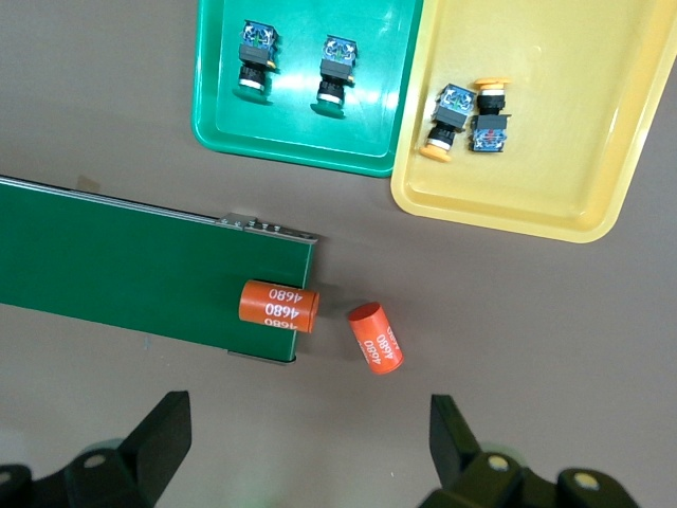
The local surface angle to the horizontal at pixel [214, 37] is 56°.
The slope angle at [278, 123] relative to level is 1°.
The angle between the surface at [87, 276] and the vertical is 89°.
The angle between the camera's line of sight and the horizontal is 74°.
